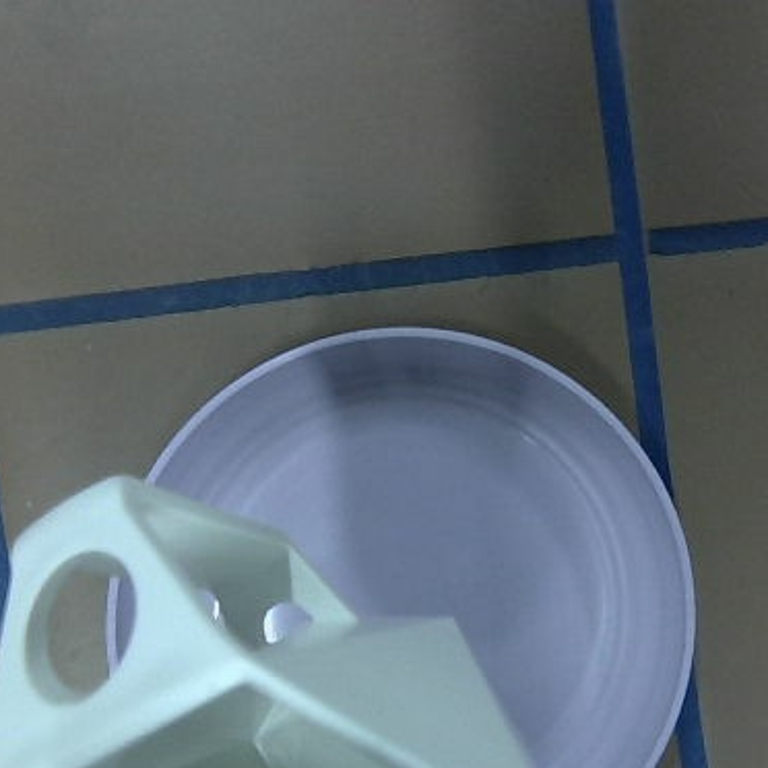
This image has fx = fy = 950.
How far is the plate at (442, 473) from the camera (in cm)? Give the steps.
Physical size ≈ 17.9 cm
Opposite edges: (272, 361), (686, 682)
Apparent size = √((686 - 272)² + (682 - 361)²) = 524 px
Depth = focal length × physical size / apparent size = 950 × 17.9 / 524 = 32.5 cm
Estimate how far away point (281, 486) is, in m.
0.34
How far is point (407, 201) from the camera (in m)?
0.34
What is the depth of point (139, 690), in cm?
16.0
